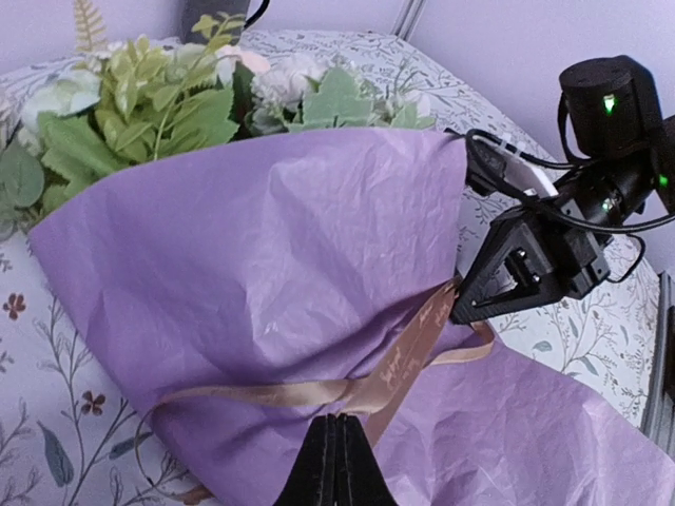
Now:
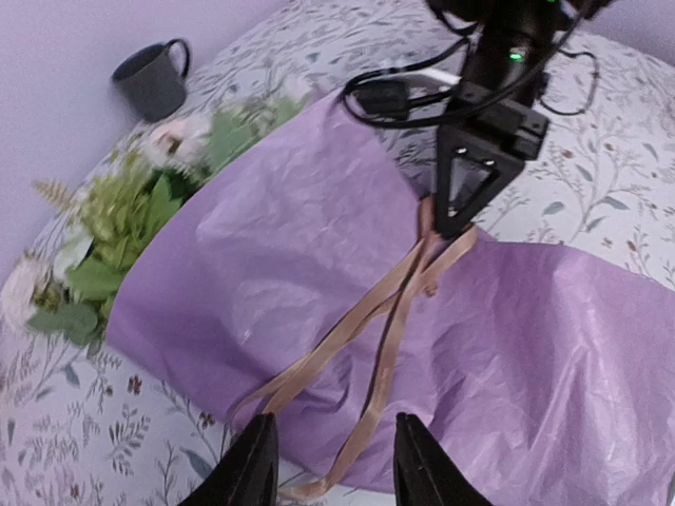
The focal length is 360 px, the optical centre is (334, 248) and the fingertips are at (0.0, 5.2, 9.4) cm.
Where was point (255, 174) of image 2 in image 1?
[359, 156]
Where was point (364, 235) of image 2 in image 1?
[408, 284]
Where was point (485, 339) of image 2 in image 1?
[493, 438]
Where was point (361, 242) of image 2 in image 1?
[402, 289]
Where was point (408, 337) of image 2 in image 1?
[413, 408]
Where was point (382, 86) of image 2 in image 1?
[490, 154]
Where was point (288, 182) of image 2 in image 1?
[381, 186]
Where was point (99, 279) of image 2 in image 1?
[86, 148]
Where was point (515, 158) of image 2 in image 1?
[558, 287]
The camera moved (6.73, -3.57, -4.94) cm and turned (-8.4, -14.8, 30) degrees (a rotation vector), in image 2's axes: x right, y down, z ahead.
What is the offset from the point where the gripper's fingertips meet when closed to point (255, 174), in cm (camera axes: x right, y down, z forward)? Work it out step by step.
Match in image 1: (359, 156)
Lens distortion: small
With the camera's turn undone = (359, 156) rotated by (8.4, 14.8, -30) degrees = (386, 70)
Disparity in x = 386 − 255 = 131 px
Pixels from centre = 386 − 334 = 52 px
Depth = (focal length × move right − pixels from centre × move ahead) ÷ disparity = (360 × 6.73 − 52 × (-4.94)) ÷ 131 = (2422.8 − (-256.88)) ÷ 131 = 2679.68 ÷ 131 = 20.5 cm
Right of the camera = (x − centre x) × depth ÷ focal length = (255 − 334) × 20.5 ÷ 360 = -4.5 cm
Down from the camera = (y − centre y) × depth ÷ focal length = (174 − 248) × 20.5 ÷ 360 = -4.2 cm
Offset = (right, down, depth) − fingertips = (-4.5, -4.2, 20.5) − (0.0, 5.2, 9.4) = (-4.5, -9.4, 11.1) cm
Between the fingers? no
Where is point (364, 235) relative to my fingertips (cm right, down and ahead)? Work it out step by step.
Match in image 1: (408, 284)
Lens distortion: small
With the camera's turn undone = (408, 284) rotated by (8.4, 14.8, -30) degrees = (504, 163)
Disparity in x = 504 − 364 = 140 px
Pixels from centre = 504 − 334 = 170 px
Depth = (focal length × move right − pixels from centre × move ahead) ÷ disparity = (360 × 6.73 − 170 × (-4.94)) ÷ 140 = (2422.8 − (-839.8)) ÷ 140 = 3262.6 ÷ 140 = 23.3 cm
Right of the camera = (x − centre x) × depth ÷ focal length = (364 − 334) × 23.3 ÷ 360 = 1.9 cm
Down from the camera = (y − centre y) × depth ÷ focal length = (235 − 248) × 23.3 ÷ 360 = -0.8 cm
Offset = (right, down, depth) − fingertips = (1.9, -0.8, 23.3) − (0.0, 5.2, 9.4) = (1.9, -6.0, 13.9) cm
Between the fingers? no
